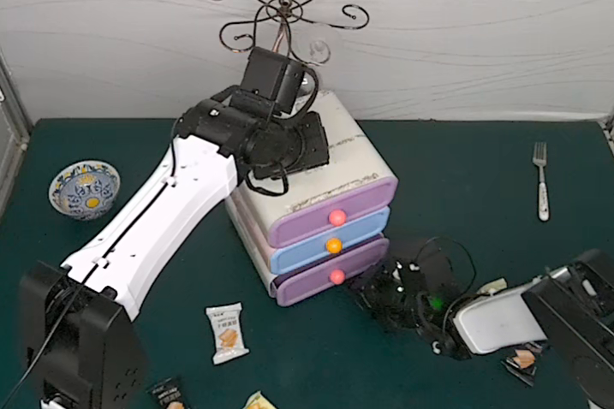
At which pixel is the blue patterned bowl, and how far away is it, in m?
(75, 186), 1.095 m
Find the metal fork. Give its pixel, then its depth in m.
(540, 147), 1.198 m
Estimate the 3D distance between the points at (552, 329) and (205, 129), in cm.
37.1
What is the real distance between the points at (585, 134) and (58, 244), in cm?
101.8
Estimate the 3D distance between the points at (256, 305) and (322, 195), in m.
0.23
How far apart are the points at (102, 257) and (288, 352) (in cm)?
47.9
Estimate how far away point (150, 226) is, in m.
0.54
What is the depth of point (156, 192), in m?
0.56
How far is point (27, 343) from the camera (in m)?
0.53
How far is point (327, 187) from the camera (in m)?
0.85
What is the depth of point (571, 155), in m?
1.20
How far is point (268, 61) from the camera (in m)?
0.66
